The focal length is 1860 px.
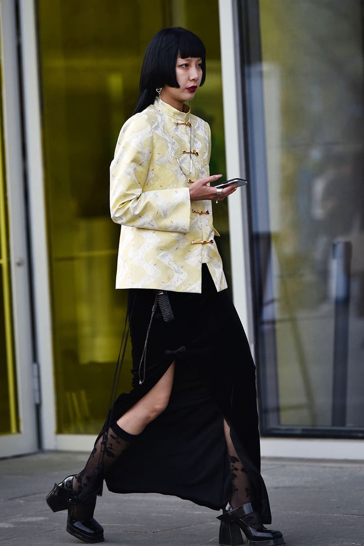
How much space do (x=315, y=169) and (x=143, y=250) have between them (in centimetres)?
536

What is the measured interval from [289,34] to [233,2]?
0.74 meters

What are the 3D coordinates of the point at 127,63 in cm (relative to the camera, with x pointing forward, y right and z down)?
(1109, -33, -125)

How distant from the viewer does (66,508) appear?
6437 mm

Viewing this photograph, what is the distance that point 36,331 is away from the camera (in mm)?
11430

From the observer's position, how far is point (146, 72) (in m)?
6.25

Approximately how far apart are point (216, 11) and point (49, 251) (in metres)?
2.06

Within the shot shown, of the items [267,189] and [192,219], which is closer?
[192,219]

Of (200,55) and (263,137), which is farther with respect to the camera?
(263,137)

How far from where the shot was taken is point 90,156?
11305 mm

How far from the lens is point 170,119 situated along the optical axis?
20.4 feet

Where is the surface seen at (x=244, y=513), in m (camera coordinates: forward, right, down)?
(5.97, 0.20, 0.77)

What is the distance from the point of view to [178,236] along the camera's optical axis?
19.9 feet

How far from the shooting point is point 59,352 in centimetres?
1145

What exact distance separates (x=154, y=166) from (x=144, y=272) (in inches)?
14.0

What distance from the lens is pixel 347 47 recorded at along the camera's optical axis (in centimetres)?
1123

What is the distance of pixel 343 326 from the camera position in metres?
11.2

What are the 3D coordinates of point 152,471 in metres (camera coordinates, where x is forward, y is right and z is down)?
(6.27, -0.10, 0.67)

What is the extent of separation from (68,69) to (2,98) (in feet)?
1.47

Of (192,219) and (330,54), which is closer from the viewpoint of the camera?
(192,219)

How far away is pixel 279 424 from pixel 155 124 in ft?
14.0
